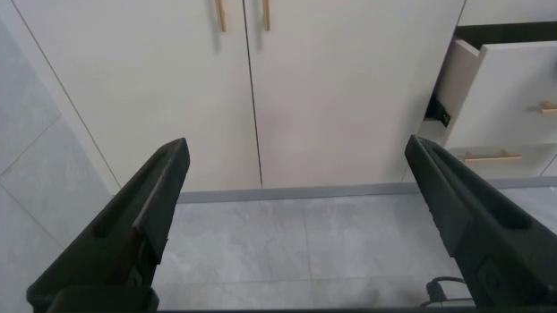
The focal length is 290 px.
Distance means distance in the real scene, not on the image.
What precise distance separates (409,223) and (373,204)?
122 millimetres

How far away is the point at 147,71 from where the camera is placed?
60.3 cm

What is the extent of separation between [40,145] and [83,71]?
17.4cm

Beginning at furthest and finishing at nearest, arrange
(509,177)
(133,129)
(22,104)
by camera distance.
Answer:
(509,177)
(133,129)
(22,104)

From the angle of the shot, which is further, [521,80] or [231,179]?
[231,179]

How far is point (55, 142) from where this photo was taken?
0.631 meters

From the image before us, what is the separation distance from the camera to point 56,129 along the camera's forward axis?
635mm

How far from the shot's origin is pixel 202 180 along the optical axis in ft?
2.737

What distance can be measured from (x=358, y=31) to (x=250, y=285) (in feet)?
2.239

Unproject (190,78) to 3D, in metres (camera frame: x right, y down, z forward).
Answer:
(-0.187, -0.166, 0.619)

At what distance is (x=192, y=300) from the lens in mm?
766

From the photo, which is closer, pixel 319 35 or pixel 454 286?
pixel 319 35

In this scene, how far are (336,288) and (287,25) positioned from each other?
2.187ft

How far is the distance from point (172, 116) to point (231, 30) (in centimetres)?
24.9

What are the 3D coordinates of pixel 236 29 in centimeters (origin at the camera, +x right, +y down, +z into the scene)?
(-8.0, -24.2, 55.9)

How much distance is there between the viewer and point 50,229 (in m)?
0.609

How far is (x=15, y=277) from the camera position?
1.724 feet

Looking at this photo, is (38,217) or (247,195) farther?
(247,195)

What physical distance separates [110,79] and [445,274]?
979mm

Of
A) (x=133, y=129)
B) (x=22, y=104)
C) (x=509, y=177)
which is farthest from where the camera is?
(x=509, y=177)

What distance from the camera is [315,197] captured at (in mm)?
989

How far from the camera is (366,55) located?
61.2 centimetres

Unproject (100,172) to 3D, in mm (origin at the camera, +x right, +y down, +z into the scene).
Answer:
(-482, 42, 785)
